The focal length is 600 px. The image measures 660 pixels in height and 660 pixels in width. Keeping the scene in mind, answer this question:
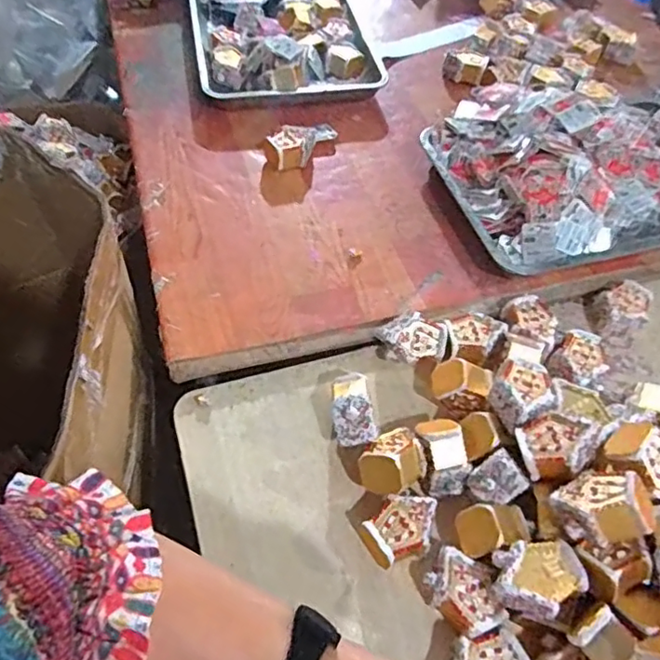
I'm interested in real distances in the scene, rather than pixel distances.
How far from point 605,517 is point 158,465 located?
552 mm

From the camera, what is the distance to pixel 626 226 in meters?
0.928

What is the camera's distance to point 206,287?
0.827m

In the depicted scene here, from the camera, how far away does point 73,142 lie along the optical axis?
3.913 ft

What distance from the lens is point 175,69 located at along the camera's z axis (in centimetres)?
113.3

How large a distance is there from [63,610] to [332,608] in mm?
424

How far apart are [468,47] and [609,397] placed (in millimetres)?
765

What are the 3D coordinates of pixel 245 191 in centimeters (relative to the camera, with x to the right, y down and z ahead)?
(-13.7, -22.4, 94.9)

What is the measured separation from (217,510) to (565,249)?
59.1 centimetres

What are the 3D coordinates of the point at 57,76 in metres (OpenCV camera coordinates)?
(-0.655, -0.608, 1.388)

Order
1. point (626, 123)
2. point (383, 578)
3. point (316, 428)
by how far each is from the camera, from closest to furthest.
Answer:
point (383, 578)
point (316, 428)
point (626, 123)

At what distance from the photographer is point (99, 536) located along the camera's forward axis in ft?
0.966

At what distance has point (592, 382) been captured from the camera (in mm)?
766

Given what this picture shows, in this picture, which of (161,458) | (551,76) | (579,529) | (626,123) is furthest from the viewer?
(551,76)

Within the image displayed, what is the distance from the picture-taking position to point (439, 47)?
4.031ft

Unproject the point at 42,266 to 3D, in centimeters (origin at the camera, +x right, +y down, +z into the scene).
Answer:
(-48.6, -10.7, 98.8)

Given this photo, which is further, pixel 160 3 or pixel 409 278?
pixel 160 3

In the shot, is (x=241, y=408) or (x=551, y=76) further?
(x=551, y=76)

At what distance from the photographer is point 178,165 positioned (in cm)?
96.9

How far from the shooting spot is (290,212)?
92.5 cm

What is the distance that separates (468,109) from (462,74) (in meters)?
0.192

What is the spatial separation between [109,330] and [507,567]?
482mm
